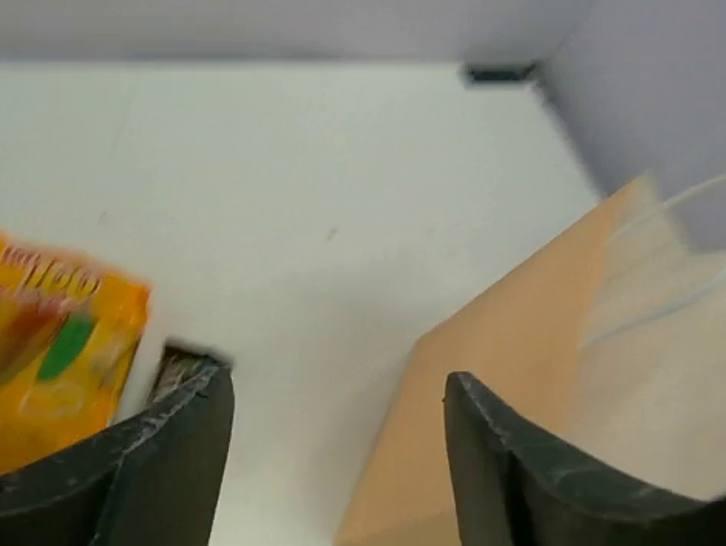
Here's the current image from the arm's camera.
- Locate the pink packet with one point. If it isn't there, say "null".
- null
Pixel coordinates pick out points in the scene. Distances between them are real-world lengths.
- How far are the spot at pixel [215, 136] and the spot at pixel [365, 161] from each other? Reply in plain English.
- In the real scene, the spot at pixel [215, 136] and the spot at pixel [365, 161] are separated by 16.5cm, point to point.
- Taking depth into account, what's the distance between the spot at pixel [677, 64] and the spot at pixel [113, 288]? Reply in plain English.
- From the spot at pixel [677, 64] to the spot at pixel [113, 288] it is 67.9cm.
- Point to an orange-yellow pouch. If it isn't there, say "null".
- [16, 347]
